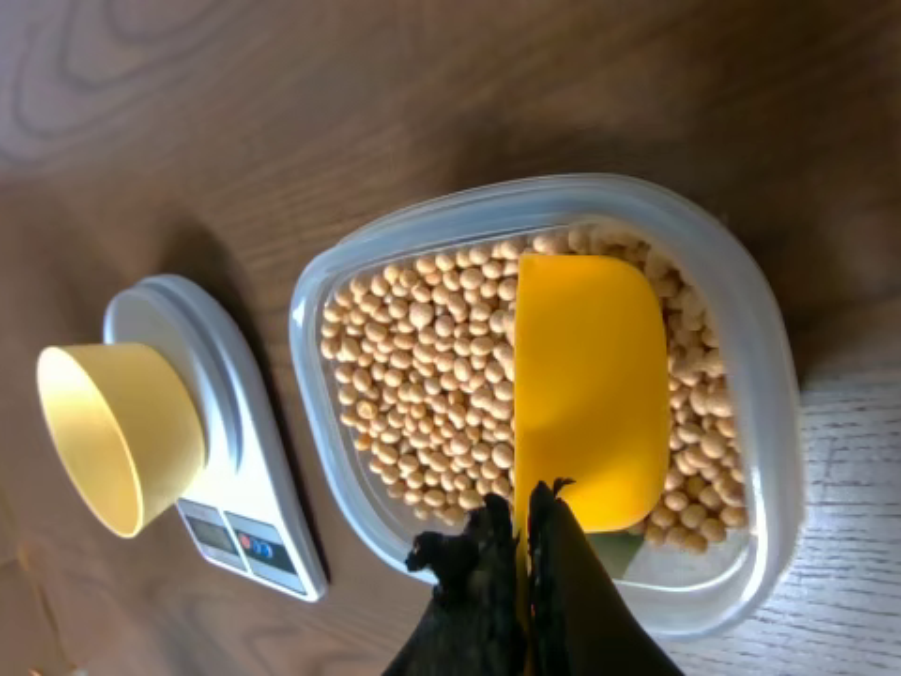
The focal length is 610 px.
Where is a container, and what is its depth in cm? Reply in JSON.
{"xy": [689, 592], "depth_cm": 15.2}
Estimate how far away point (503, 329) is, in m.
0.19
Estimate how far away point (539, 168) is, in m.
0.22
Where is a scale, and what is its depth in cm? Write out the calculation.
Pixel: (239, 506)
Edge pixels: (147, 278), (284, 591)
Apparent size = √((284 - 147)² + (591 - 278)²) = 342 px
Actual size ≈ 22.2 cm
Distance = focal length · actual size / apparent size = 610 · 22.2 / 342 = 39.6 cm
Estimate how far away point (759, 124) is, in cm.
17.4
